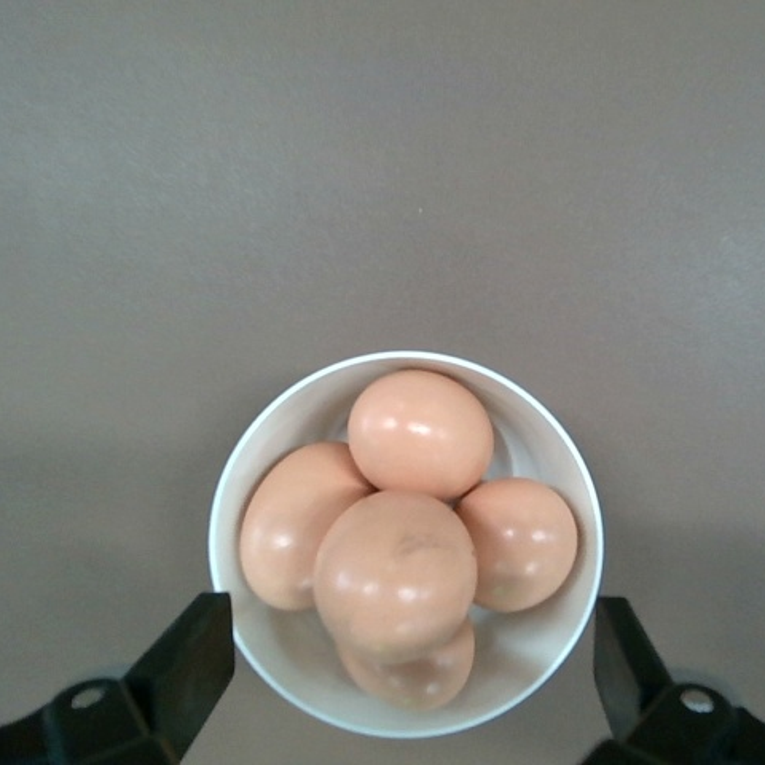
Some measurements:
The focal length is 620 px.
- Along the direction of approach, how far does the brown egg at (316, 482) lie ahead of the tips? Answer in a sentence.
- The axial distance from the jaws to the brown egg at (316, 482) is 29 mm.
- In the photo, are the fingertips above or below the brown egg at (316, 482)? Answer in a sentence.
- In the photo, the fingertips are below the brown egg at (316, 482).
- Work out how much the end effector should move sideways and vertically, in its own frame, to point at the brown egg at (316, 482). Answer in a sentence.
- The alignment correction needed for the brown egg at (316, 482) in the tool frame is 33 mm to the left and 27 mm up.
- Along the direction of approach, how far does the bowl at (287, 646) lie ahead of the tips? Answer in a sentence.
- The axial distance from the jaws to the bowl at (287, 646) is 25 mm.
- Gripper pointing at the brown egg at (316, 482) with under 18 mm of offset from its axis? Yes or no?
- No.
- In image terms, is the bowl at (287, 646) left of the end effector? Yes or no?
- Yes.
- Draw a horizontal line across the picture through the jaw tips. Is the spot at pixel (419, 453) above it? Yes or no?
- Yes.
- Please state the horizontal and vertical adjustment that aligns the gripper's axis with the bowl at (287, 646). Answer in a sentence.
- Aligning the claw with the bowl at (287, 646) in the tool frame takes 42 mm to the left and 24 mm down.
